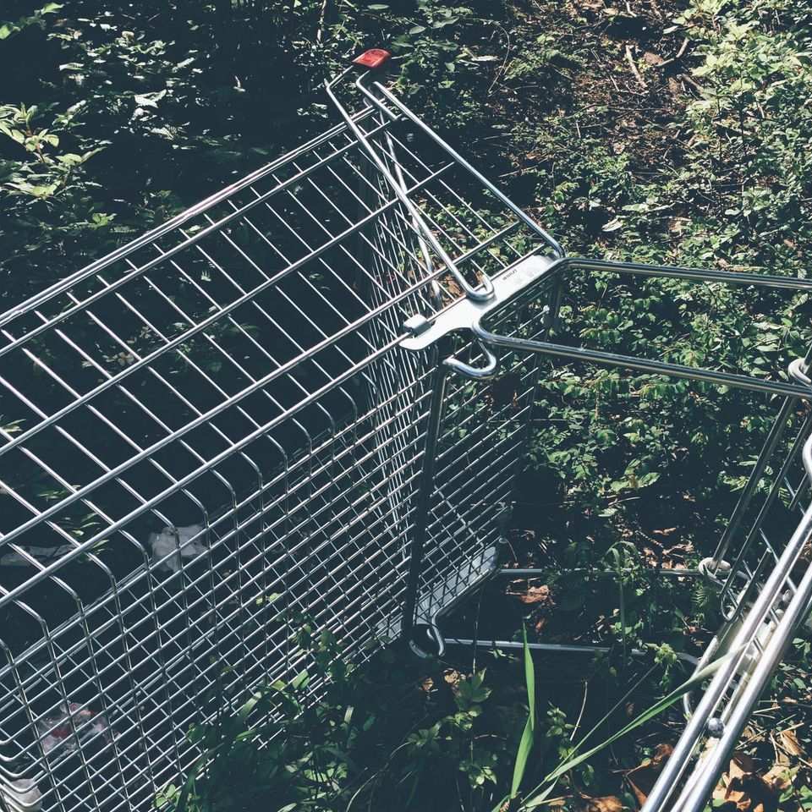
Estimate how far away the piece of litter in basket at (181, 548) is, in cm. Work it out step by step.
Edge pixels: (150, 548), (206, 548)
Real size ≈ 16.2 cm
Apparent size = 206 − 150 = 56 px
Focal length ≈ 880 px
Distance from the camera = focal length × real size / apparent size = 880 × 16.2 / 56 = 254.6 cm
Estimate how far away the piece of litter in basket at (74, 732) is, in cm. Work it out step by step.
Edge pixels: (37, 728), (109, 728)
Real size ≈ 19.0 cm
Apparent size = 109 − 37 = 72 px
Distance from the camera = focal length × real size / apparent size = 880 × 19.0 / 72 = 232.2 cm
